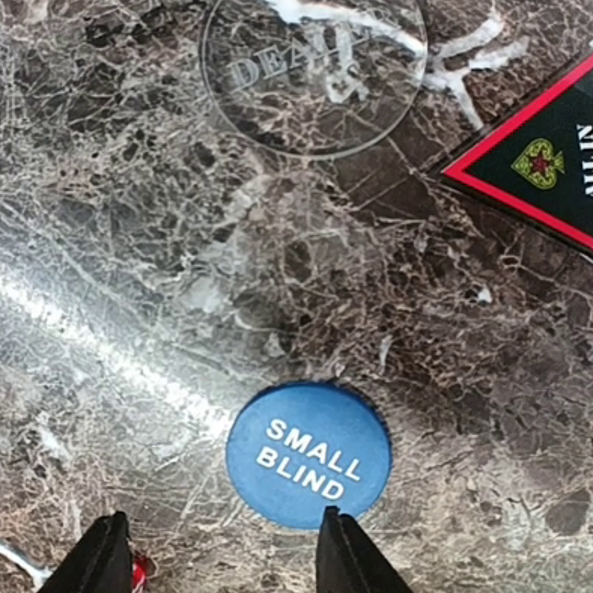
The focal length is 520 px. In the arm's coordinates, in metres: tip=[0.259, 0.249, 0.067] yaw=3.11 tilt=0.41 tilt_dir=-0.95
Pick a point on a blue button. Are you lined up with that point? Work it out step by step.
Blue button: pixel (307, 449)
Where the gripper would land: (271, 436)
Error right in the image ~ 0.010 m
Error up in the image ~ -0.003 m
Image right, in the arm's axes = (cos(yaw), sin(yaw)) = (cos(3.11), sin(3.11)) = (-1.000, 0.032)
Image up, in the arm's axes = (-sin(yaw), cos(yaw)) = (-0.032, -1.000)
Move = error right * image right + error up * image up = 0.010 * (-1.000, 0.032) + (-0.003) * (-0.032, -1.000) = (-0.010, 0.003) m
Goal = tip + move = (0.259, 0.249) + (-0.010, 0.003) = (0.249, 0.252) m
Length of the move = sqrt((-0.010)**2 + 0.003**2) = 0.010 m
Lined up (within 0.02 m)? 0.010 < 0.02, so yes
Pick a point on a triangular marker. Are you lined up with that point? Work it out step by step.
Triangular marker: pixel (556, 163)
Where the gripper would land: (271, 436)
Error right in the image ~ 0.073 m
Error up in the image ~ 0.077 m
Image right, in the arm's axes = (cos(yaw), sin(yaw)) = (cos(3.11), sin(3.11)) = (-1.000, 0.032)
Image up, in the arm's axes = (-sin(yaw), cos(yaw)) = (-0.032, -1.000)
Move = error right * image right + error up * image up = 0.073 * (-1.000, 0.032) + 0.077 * (-0.032, -1.000) = (-0.075, -0.075) m
Goal = tip + move = (0.259, 0.249) + (-0.075, -0.075) = (0.184, 0.174) m
Length of the move = sqrt((-0.075)**2 + (-0.075)**2) = 0.106 m
Lined up (within 0.02 m)? 0.106 >= 0.02, so no
